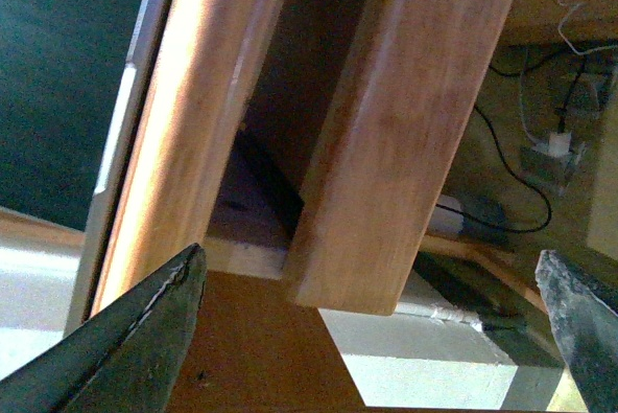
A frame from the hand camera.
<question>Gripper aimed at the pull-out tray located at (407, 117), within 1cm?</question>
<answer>No.</answer>
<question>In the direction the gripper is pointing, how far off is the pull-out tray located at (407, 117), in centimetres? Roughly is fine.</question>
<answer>5</answer>
